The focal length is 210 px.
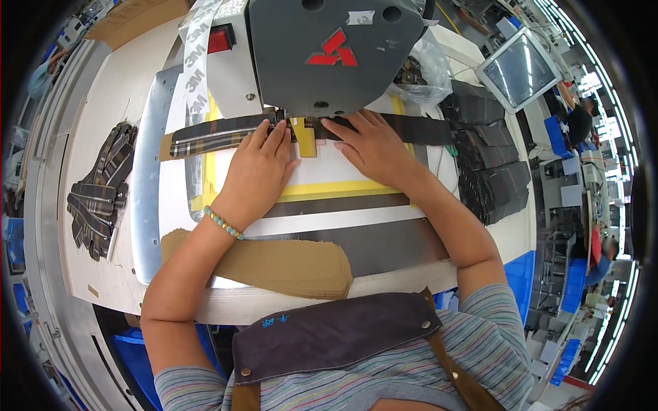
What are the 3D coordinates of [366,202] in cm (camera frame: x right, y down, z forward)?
(6.6, -1.8, 32.9)

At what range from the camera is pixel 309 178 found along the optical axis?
1.042ft

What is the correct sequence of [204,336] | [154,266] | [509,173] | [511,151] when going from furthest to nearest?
[204,336]
[511,151]
[509,173]
[154,266]

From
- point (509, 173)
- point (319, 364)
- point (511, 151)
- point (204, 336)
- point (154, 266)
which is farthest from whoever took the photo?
point (204, 336)

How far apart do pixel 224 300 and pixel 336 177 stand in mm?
269

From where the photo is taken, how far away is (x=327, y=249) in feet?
1.002

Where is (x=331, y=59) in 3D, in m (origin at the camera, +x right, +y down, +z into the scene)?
(0.004, -0.106, 0.117)

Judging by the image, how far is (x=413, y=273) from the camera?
0.347 m

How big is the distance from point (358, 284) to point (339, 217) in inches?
4.56

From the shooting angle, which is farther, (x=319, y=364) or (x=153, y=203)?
(x=153, y=203)

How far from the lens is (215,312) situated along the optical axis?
11.44 inches

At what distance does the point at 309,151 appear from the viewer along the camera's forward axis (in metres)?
0.312

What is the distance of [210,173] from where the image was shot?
293 mm

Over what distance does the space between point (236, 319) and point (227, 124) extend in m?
0.318

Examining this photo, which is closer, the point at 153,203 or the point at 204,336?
the point at 153,203

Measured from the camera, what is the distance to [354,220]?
1.047ft

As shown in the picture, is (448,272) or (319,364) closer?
(319,364)

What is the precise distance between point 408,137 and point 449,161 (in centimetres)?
10.4

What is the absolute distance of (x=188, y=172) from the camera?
28.6cm

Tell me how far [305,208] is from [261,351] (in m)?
0.206

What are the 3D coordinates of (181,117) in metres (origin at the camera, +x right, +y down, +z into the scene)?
(-0.257, -0.172, 0.284)

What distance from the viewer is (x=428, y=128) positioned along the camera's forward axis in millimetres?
351

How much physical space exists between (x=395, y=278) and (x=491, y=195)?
0.866ft
